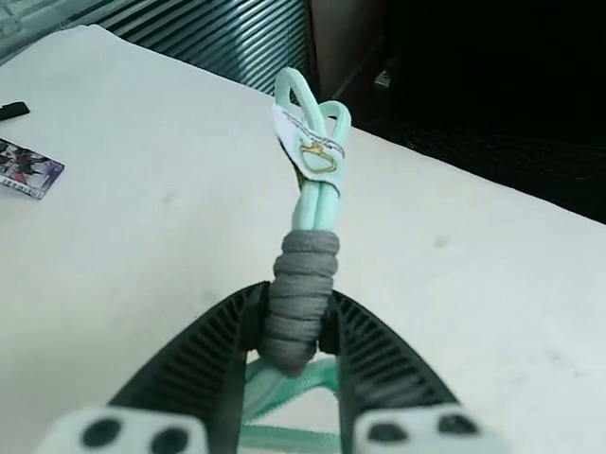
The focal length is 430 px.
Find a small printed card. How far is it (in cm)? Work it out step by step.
Pixel: (23, 170)
Edges: (16, 190), (32, 151)
Size in the image = √((32 − 16)² + (190 − 151)²) = 42 px
Real size ≈ 4.3 cm
Depth = focal length × real size / size in the image = 430 × 4.3 / 42 = 44.0 cm
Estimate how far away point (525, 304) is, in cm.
36.2
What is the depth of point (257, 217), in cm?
40.8
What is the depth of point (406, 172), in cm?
43.8
